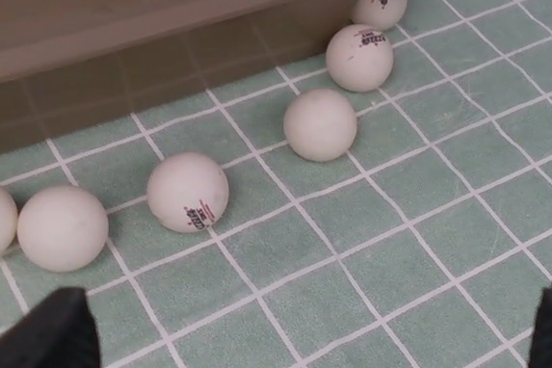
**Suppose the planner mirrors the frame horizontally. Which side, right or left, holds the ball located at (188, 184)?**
Right

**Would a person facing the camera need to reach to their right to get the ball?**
Yes

